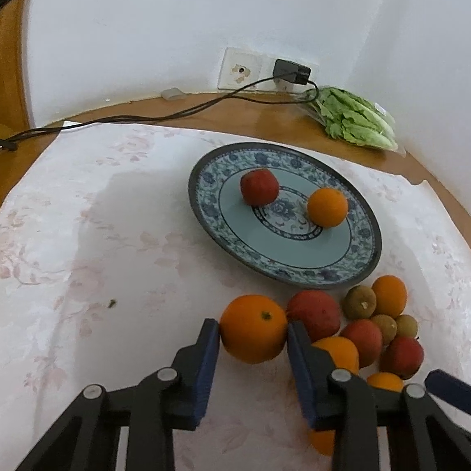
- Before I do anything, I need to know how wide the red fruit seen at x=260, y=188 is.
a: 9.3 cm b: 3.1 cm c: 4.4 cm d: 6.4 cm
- b
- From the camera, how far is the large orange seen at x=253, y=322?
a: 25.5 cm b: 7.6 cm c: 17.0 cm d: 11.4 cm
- d
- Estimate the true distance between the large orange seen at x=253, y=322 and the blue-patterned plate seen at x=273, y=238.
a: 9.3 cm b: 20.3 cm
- a
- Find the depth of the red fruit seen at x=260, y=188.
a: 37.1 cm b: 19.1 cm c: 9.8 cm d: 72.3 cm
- b
